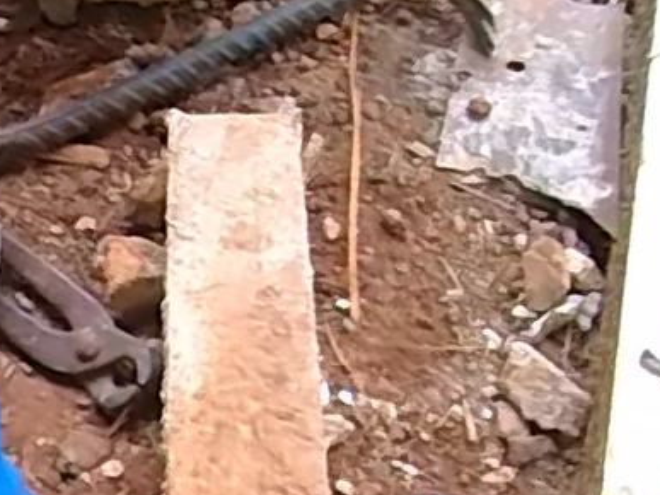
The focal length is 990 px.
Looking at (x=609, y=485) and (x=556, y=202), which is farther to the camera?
(x=556, y=202)

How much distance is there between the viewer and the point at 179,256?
0.38 m

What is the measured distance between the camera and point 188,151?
409 millimetres

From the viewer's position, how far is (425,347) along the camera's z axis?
0.42 m

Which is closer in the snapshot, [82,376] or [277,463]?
[277,463]

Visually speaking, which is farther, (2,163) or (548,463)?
(2,163)

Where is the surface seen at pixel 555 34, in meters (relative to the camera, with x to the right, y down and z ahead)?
(0.115, -0.109, 0.520)

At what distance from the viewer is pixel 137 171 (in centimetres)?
48.0

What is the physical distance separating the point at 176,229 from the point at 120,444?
0.09m

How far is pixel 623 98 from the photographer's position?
0.49 meters

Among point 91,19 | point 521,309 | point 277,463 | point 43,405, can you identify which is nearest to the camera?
point 277,463

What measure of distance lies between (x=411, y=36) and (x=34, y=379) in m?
0.27

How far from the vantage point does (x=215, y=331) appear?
368mm

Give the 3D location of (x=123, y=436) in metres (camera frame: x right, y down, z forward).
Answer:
(-0.081, 0.074, 0.384)

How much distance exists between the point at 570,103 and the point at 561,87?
11 mm

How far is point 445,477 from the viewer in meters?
0.39

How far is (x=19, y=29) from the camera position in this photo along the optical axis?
0.54 m

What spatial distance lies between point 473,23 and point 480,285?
0.508ft

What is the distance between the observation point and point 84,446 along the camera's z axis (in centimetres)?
37.9

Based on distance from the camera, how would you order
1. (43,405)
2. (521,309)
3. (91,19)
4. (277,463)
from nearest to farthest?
1. (277,463)
2. (43,405)
3. (521,309)
4. (91,19)

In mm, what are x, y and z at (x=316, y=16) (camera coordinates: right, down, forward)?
(-7, -123, 526)

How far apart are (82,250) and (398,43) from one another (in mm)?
204

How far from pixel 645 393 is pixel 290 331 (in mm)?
129
